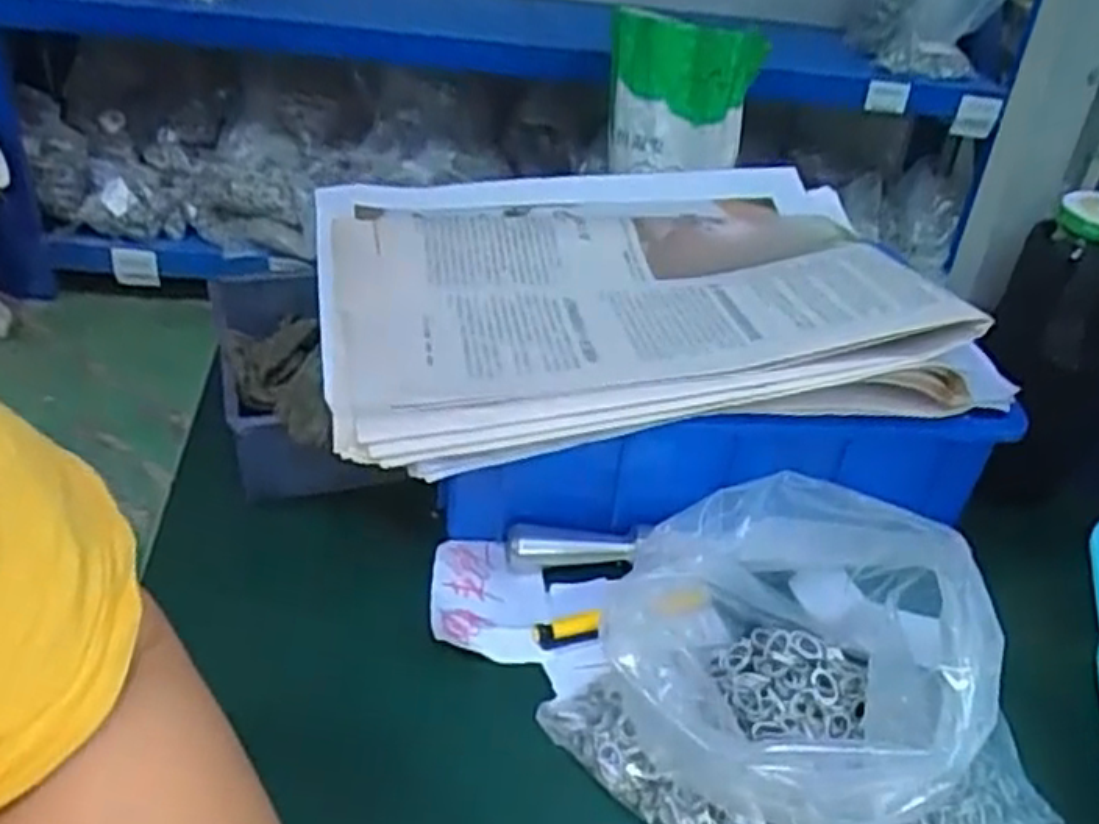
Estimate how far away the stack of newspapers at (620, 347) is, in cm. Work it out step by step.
Edges: (320, 343), (989, 317)
Physical size ≈ 34.9 cm
Size in pixels = √((989 − 320)² + (343 − 317)²) = 670 px
Focal length ≈ 1000 px
Distance = focal length × physical size / size in pixels = 1000 × 34.9 / 670 = 52.1 cm
